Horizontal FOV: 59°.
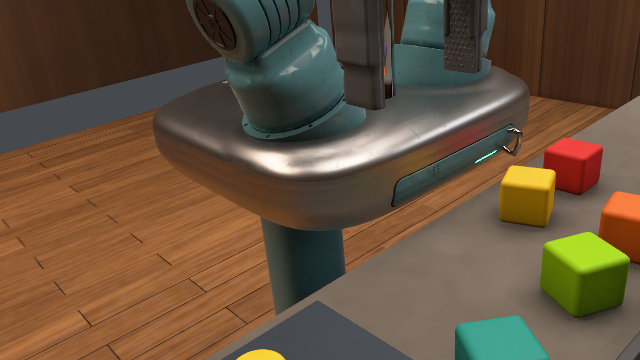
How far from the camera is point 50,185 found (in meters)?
3.05

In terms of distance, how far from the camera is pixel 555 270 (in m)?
0.52

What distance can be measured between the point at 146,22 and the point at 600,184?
5018 mm

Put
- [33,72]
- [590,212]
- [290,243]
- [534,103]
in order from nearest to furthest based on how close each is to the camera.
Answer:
[590,212] → [290,243] → [534,103] → [33,72]

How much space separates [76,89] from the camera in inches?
191.79

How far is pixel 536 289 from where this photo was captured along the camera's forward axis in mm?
552

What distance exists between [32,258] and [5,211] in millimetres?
605

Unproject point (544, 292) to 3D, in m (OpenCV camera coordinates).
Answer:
(0.219, 0.110, 0.547)

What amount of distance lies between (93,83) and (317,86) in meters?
4.81

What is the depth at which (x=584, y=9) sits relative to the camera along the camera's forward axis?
10.664 ft

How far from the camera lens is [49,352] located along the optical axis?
179.1 centimetres

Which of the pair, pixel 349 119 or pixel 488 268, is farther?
pixel 349 119

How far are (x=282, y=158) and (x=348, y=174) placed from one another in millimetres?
79

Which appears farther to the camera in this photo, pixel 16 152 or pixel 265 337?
pixel 16 152

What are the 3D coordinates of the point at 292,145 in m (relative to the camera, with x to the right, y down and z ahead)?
(-0.032, -0.040, 0.652)

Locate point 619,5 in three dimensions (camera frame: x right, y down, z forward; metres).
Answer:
(1.658, -0.966, 3.103)

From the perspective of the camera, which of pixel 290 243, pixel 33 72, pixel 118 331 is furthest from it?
pixel 33 72

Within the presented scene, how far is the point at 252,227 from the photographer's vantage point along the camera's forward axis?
7.924 ft

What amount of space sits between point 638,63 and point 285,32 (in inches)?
123.09

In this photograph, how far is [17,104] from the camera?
4.59 metres

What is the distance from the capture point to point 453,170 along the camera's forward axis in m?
0.73

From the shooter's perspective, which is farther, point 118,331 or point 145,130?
point 145,130

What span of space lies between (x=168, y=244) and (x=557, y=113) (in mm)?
2376
